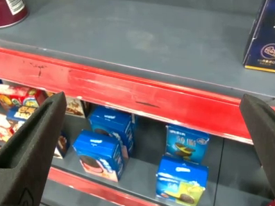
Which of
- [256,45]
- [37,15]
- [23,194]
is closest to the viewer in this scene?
[23,194]

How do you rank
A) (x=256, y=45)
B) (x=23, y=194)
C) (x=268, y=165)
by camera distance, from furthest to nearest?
(x=256, y=45) > (x=268, y=165) > (x=23, y=194)

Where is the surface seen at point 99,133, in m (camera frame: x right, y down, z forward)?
(-0.093, 0.075, 0.558)

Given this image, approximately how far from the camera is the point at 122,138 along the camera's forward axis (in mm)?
553

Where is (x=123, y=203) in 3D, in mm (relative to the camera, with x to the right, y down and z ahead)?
(-36, 254, 566)

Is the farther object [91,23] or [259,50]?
[91,23]

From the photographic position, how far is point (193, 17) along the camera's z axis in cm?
29.4

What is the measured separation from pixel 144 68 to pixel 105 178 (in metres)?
0.412

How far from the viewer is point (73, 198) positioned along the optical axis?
77.2 cm

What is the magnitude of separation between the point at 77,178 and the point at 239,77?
494mm

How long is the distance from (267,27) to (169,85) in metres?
0.098

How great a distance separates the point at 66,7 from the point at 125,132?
1.014 feet

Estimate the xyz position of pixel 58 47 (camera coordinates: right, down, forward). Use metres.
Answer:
(-0.092, -0.065, 0.267)

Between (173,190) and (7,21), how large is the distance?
1.407ft

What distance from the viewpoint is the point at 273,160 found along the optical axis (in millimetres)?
91

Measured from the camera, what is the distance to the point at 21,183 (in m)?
0.074

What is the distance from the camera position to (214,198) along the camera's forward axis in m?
0.530

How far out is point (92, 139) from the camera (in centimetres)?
52.0

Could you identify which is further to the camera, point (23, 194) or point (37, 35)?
point (37, 35)

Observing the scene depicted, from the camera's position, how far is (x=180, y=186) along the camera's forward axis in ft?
1.497

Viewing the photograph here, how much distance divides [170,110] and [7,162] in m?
0.173

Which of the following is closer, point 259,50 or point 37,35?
point 259,50

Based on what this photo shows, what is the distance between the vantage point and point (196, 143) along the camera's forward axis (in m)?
0.518
